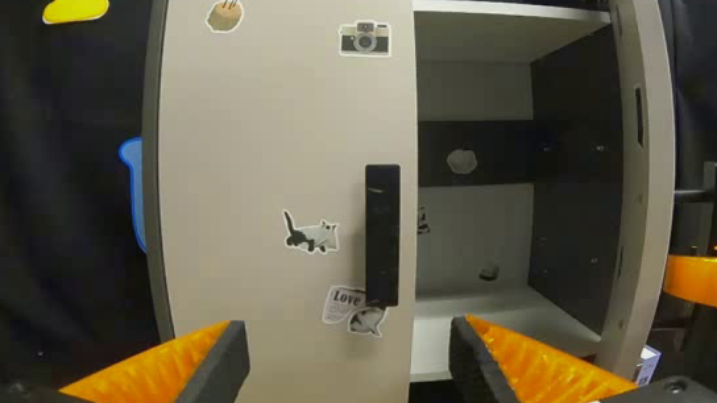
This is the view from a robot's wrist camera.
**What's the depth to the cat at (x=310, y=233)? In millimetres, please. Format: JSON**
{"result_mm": 404}

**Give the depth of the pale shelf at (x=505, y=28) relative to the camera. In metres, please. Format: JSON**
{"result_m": 0.456}

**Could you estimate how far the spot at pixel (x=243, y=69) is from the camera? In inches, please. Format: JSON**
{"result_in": 14.8}

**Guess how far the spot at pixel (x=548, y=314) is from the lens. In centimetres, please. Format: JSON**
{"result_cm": 57.2}

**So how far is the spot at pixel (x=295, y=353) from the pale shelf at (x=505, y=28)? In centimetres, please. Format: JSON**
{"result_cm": 49.4}

